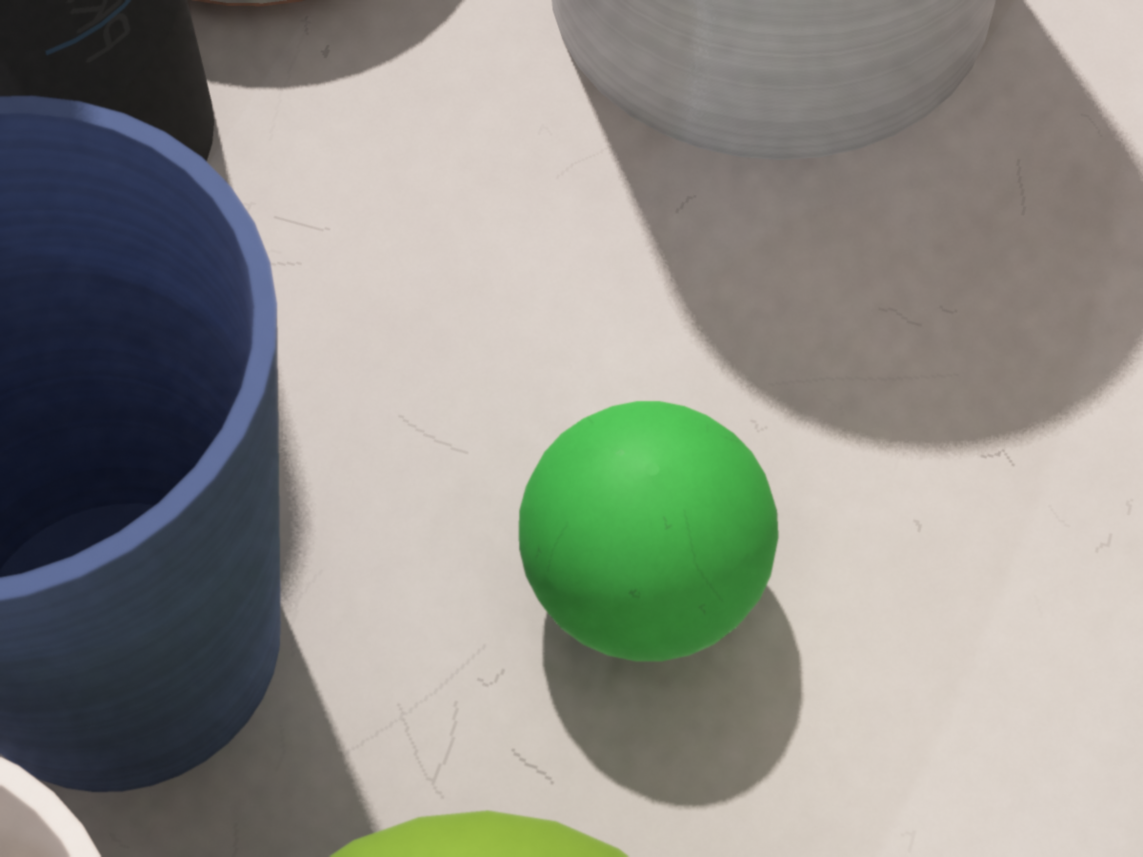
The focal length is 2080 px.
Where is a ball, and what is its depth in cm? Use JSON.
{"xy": [648, 530], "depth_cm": 32.2}
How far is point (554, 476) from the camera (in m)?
0.331
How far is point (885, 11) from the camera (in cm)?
37.3
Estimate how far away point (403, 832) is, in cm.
28.1
